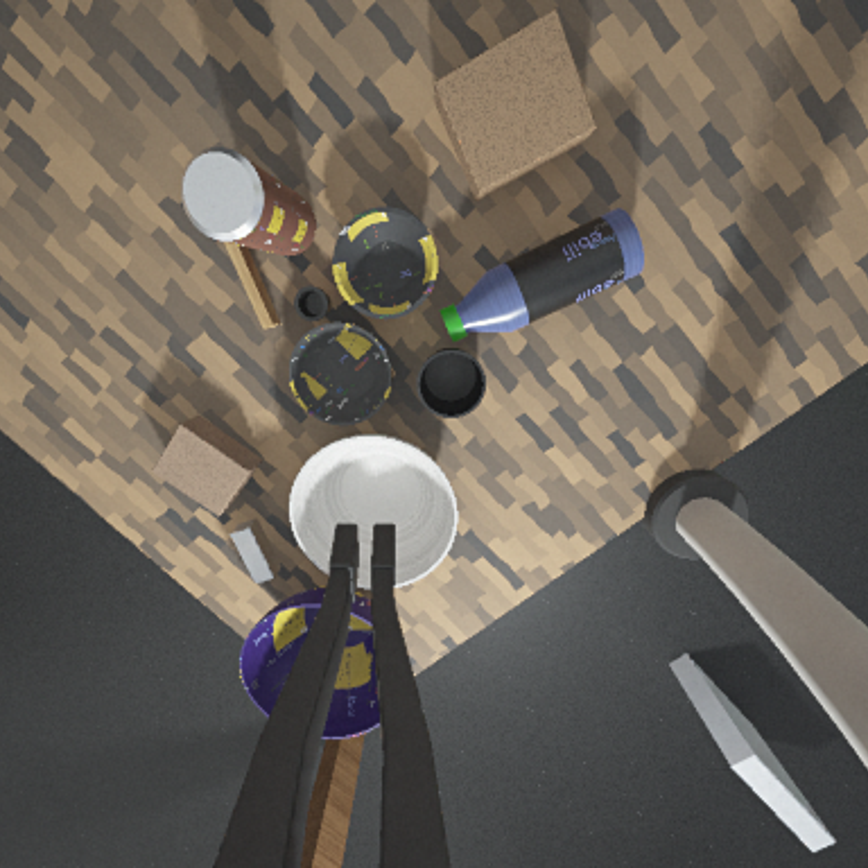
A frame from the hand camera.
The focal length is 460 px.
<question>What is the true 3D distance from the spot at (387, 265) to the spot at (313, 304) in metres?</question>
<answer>0.08 m</answer>
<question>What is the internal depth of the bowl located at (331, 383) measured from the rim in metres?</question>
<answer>0.03 m</answer>
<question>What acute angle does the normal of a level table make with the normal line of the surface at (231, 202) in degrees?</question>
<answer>0°</answer>
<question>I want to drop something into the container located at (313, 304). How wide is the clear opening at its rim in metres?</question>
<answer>0.02 m</answer>
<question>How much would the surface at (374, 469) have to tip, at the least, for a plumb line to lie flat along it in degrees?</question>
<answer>89°</answer>
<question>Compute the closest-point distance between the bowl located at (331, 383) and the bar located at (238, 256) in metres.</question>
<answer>0.03 m</answer>
